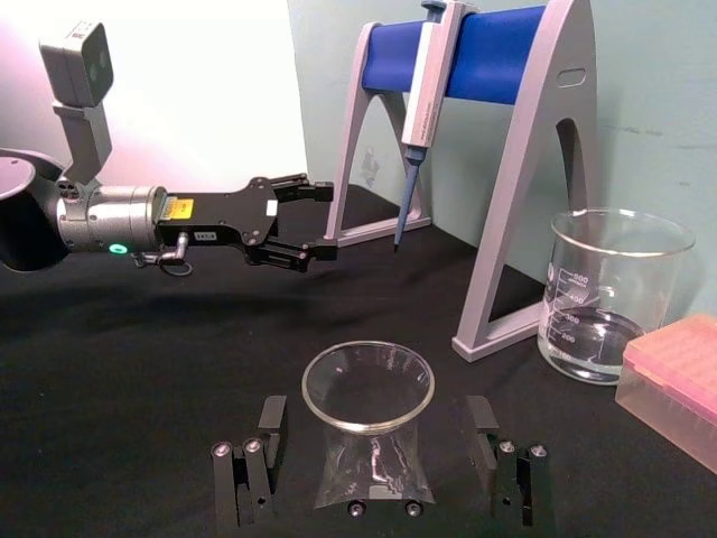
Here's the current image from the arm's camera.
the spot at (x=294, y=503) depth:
26.8 cm.
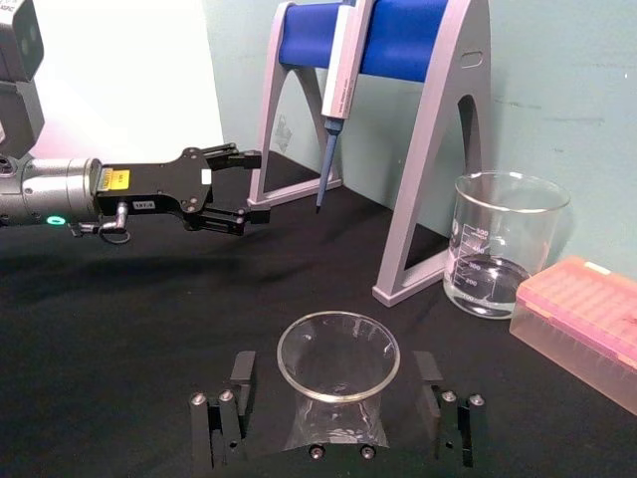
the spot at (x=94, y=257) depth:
48.3 cm.
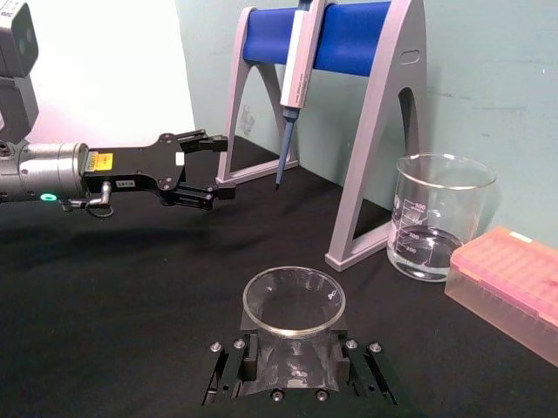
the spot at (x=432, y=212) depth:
33.3 cm.
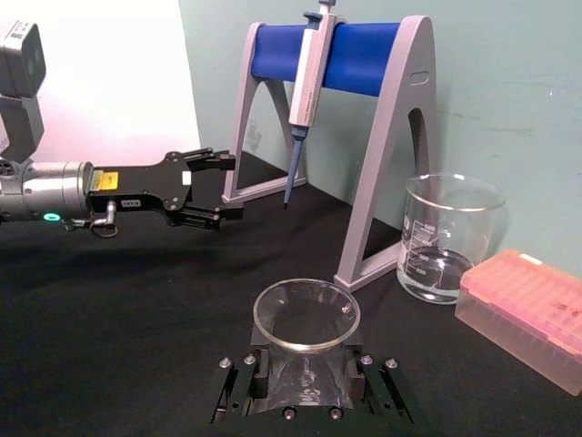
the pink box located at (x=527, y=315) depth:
30.1 cm.
